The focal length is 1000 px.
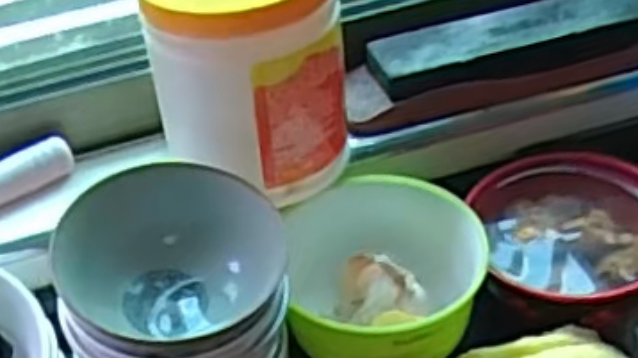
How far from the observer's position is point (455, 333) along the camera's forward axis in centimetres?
54.9

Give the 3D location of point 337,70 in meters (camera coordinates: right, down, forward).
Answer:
(0.010, -0.060, 0.549)

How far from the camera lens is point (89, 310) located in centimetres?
48.4

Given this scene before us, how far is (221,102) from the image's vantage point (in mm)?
535

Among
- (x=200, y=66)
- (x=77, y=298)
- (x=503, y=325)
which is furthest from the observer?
(x=503, y=325)

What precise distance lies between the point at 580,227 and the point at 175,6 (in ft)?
0.894

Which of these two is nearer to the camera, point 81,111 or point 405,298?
point 405,298

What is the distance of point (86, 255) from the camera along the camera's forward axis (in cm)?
48.9

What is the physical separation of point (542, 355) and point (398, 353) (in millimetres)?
76

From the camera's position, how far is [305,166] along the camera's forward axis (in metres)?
0.561

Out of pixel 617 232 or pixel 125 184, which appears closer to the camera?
pixel 125 184

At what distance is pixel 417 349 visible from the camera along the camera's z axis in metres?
0.539

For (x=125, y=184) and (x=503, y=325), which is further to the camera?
(x=503, y=325)

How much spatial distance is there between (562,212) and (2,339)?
336 millimetres

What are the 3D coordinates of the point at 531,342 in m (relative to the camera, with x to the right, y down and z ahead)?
(0.114, 0.088, 0.545)

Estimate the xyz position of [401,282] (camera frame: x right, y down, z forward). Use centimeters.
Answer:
(4.7, 5.9, 57.1)

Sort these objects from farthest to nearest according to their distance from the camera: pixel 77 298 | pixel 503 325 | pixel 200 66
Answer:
pixel 503 325 → pixel 200 66 → pixel 77 298

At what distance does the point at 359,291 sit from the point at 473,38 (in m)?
0.177

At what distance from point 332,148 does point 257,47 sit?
0.090m

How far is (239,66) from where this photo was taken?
519 millimetres

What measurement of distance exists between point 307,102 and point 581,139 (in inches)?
8.74

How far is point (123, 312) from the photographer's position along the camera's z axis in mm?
497

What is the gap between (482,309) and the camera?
59.7 centimetres
